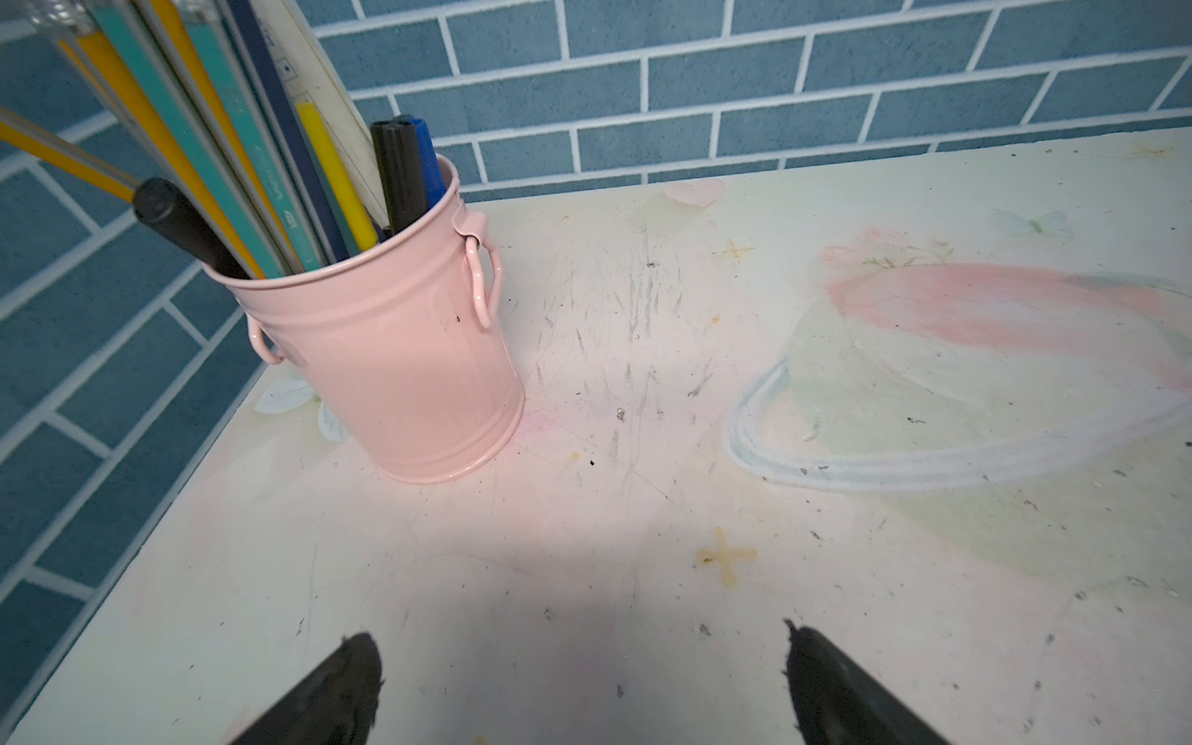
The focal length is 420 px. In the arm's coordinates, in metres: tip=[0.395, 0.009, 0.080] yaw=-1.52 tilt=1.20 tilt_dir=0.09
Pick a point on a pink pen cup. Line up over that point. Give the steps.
Pink pen cup: pixel (387, 327)
Where the gripper would land: (604, 696)
Offset right in the image ≈ -0.069 m
Offset up in the image ≈ 0.093 m
Image right, in the arm's axes = (cos(yaw), sin(yaw)) = (cos(-1.52), sin(-1.52)) = (0.051, -0.999)
Image up, in the arm's axes = (-sin(yaw), cos(yaw)) = (0.999, 0.051)
Move = offset right × image right + offset up × image up = -0.069 × (0.051, -0.999) + 0.093 × (0.999, 0.051) = (0.089, 0.074) m
Goal = tip + move = (0.395, 0.009) + (0.089, 0.074) = (0.484, 0.083) m
Length of the move = √(0.089² + 0.074²) = 0.116 m
Lined up already (within 0.02 m)? 0.116 ≥ 0.02, so no
